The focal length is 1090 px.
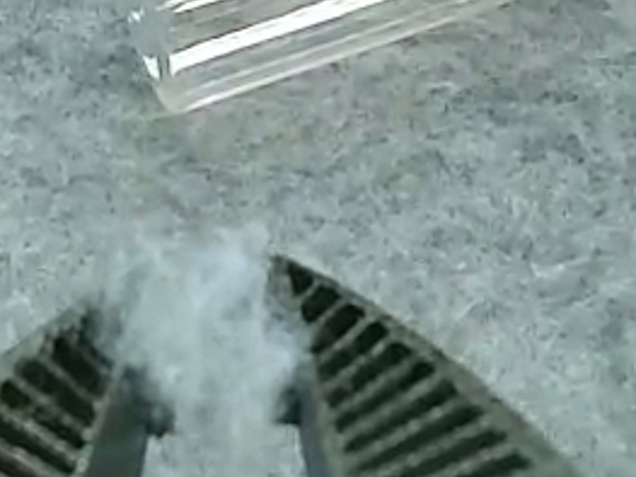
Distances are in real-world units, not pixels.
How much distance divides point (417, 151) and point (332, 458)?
0.447 feet

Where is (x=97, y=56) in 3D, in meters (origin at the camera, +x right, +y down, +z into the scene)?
(-0.049, -0.040, 0.237)

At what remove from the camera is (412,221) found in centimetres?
22.6

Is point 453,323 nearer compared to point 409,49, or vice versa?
point 453,323

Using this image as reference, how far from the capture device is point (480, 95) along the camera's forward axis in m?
0.24

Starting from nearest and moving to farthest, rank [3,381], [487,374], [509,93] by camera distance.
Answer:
[3,381] → [487,374] → [509,93]

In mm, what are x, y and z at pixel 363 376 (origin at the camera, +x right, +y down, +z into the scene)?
(5, 14, 114)

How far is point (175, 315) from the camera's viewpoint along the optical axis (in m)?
0.12

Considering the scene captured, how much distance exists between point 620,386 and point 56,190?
118mm

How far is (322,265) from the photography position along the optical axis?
8.70 inches

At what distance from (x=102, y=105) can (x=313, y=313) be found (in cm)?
12.4

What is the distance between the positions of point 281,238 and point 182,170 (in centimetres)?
2.6

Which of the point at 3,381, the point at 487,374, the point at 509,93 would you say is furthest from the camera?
the point at 509,93

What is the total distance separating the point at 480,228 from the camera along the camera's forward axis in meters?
0.23

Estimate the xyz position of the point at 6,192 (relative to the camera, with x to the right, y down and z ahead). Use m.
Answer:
(-0.065, -0.009, 0.223)

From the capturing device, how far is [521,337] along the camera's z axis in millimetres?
218

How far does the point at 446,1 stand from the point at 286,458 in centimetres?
11.0

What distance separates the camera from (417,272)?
0.728 feet

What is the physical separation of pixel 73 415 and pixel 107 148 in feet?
0.41

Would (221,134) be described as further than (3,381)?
Yes

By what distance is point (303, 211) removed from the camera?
22.5cm

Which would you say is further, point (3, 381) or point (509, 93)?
point (509, 93)

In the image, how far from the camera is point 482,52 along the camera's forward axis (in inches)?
9.62
